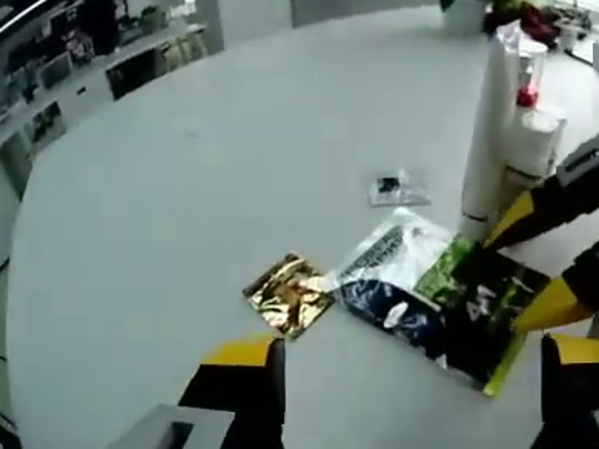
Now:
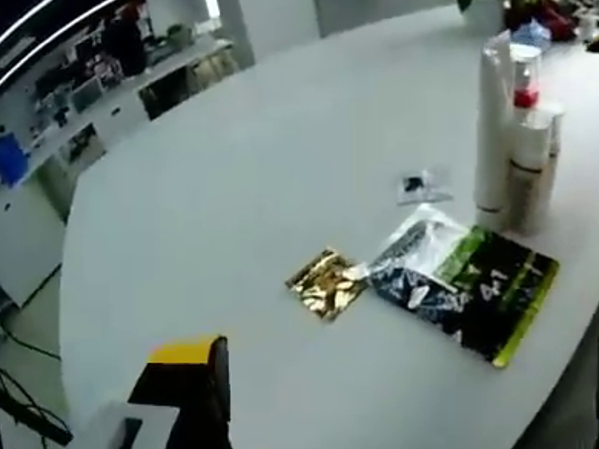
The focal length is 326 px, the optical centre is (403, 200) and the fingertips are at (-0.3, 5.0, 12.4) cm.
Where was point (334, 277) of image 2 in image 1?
[297, 288]
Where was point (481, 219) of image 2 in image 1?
[465, 227]
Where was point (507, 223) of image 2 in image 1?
[493, 232]
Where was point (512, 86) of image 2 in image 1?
[515, 85]
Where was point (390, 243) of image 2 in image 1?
[363, 251]
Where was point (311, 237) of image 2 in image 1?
[275, 241]
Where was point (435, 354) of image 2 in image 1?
[415, 380]
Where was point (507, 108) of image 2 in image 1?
[508, 109]
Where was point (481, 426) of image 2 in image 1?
out of view
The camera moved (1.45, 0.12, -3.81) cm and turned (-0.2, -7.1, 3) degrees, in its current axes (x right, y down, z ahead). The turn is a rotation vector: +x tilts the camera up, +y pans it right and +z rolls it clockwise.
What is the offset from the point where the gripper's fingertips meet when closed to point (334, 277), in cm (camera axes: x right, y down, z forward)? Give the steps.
Match in image 1: (297, 288)
Lens distortion: too large to triangulate
Depth: about 29.9 cm
Right of the camera: about -6.6 cm
Down from the camera: about 7.4 cm
From the fingertips = (right, down, depth) - fingertips = (-6.6, 7.4, 29.9) - (-0.3, 5.0, 12.4) = (-6.3, 2.4, 17.5) cm
Between the fingers? no
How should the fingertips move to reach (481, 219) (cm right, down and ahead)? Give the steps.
Match in image 1: (465, 227)
Lens distortion: small
Corrected for the turn = (465, 227) rotated by (0.2, 7.1, -3) degrees = (509, 222)
Shift in x = 509 - 481 = 28 px
Pixels from centre = 509 - 403 = 106 px
Depth = (focal length * move right - pixels from centre * move ahead) / shift = (326 * 1.45 - 106 * (-3.81)) / 28 = (472.7 - (-403.86)) / 28 = 876.56 / 28 = 31.3 cm
Right of the camera: about 7.7 cm
Down from the camera: about 1.8 cm
From the fingertips = (right, down, depth) - fingertips = (7.7, 1.8, 31.3) - (-0.3, 5.0, 12.4) = (8.0, -3.2, 18.9) cm
Between the fingers? no
